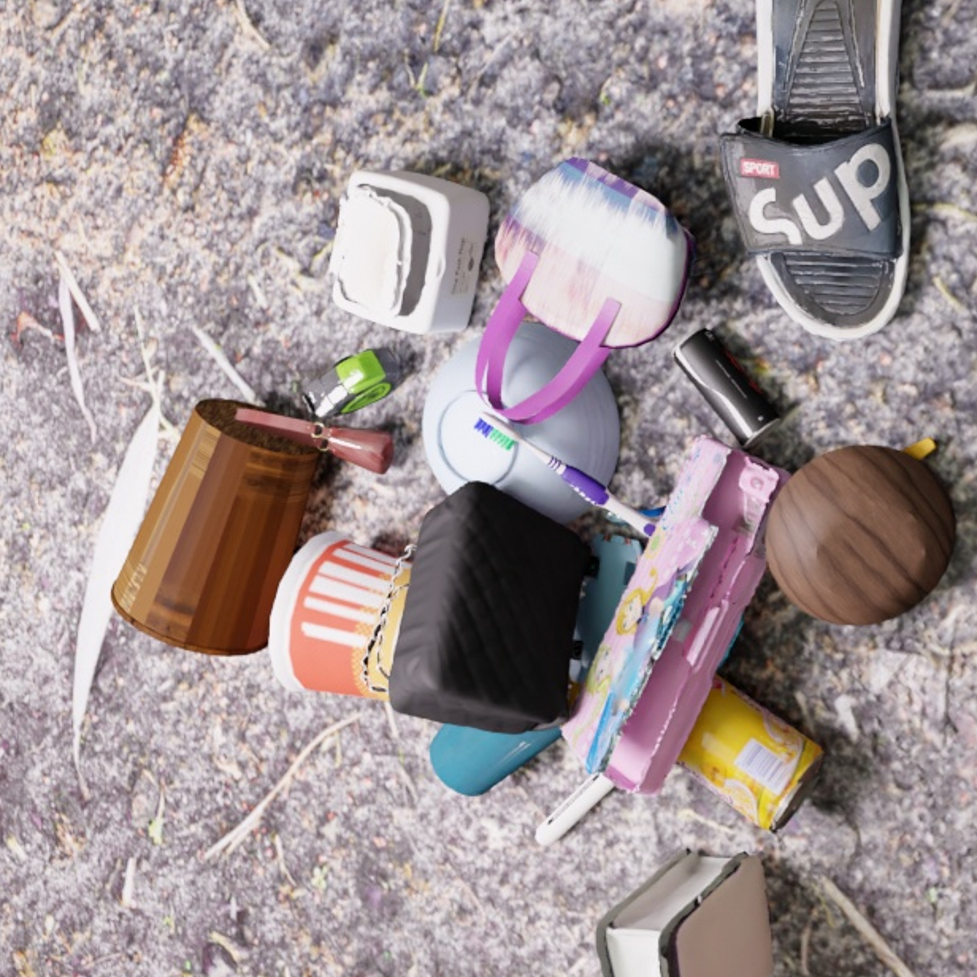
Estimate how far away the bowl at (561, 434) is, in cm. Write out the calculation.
Edge pixels: (533, 321), (533, 509)
Real size: about 13.2 cm
Apparent size = 509 - 321 = 188 px
Focal length: about 1460 px
Distance from the camera = focal length * real size / apparent size = 1460 * 13.2 / 188 = 102.5 cm
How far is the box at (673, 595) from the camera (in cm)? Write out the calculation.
Edge pixels: (750, 456), (605, 775)
Real size: about 22.6 cm
Apparent size = sqrt((750 - 605)^2 + (775 - 456)^2) = 350 px
Distance from the camera = focal length * real size / apparent size = 1460 * 22.6 / 350 = 94.3 cm
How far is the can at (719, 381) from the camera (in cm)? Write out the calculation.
Edge pixels: (688, 335), (764, 434)
Real size: about 8.2 cm
Apparent size = sqrt((764 - 688)^2 + (434 - 335)^2) = 125 px
Distance from the camera = focal length * real size / apparent size = 1460 * 8.2 / 125 = 95.8 cm
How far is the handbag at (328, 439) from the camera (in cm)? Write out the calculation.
Edge pixels: (233, 416), (395, 445)
Real size: about 12.3 cm
Apparent size = sqrt((395 - 233)^2 + (445 - 416)^2) = 165 px
Distance from the camera = focal length * real size / apparent size = 1460 * 12.3 / 165 = 108.8 cm
